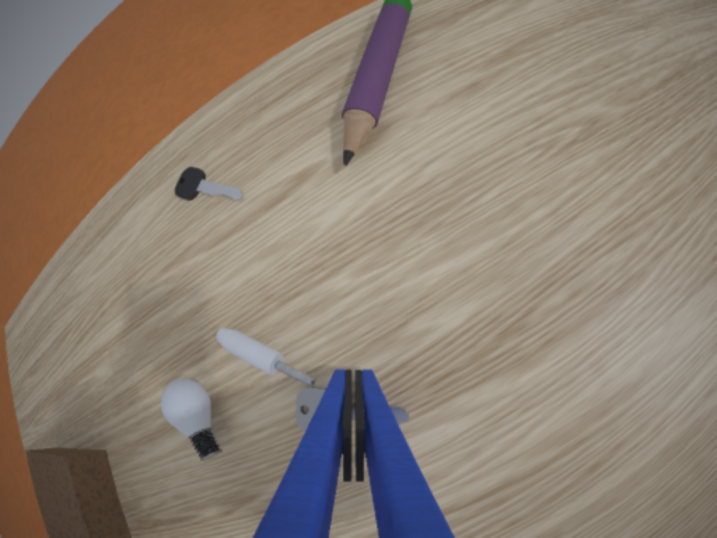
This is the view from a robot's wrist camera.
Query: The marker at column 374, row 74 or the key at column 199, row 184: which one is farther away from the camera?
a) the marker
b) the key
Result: b) the key
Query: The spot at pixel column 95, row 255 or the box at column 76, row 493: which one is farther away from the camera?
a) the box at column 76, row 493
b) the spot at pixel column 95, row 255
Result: b) the spot at pixel column 95, row 255
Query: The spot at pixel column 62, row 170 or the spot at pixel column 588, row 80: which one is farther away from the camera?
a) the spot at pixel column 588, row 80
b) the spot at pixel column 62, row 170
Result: b) the spot at pixel column 62, row 170
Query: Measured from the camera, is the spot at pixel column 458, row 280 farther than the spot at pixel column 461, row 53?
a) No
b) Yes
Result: a) No
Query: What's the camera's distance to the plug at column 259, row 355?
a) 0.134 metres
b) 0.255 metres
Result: a) 0.134 metres
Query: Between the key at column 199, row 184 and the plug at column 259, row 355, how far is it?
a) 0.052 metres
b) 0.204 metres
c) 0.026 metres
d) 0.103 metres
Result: d) 0.103 metres
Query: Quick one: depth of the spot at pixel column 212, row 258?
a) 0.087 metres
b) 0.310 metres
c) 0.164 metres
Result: c) 0.164 metres
